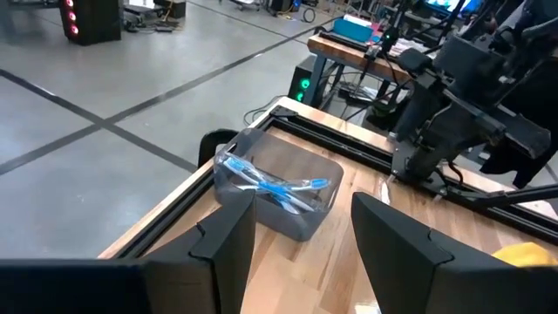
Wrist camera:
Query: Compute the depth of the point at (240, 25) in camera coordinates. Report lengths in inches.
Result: 189
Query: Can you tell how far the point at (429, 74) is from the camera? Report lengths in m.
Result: 0.35
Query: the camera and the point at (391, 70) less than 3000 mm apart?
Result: yes
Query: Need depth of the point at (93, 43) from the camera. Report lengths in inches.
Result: 114
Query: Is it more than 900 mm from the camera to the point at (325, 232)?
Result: no
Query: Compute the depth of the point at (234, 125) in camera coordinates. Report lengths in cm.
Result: 230
